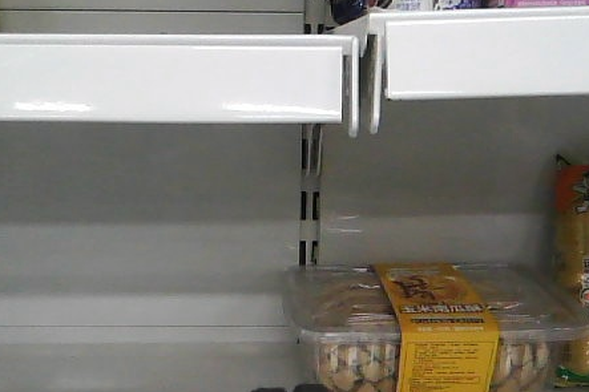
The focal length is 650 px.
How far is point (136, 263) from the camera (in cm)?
65.3
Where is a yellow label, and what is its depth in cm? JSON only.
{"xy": [438, 339], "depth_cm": 50.3}
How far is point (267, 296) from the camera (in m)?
0.669
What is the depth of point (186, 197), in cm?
63.0
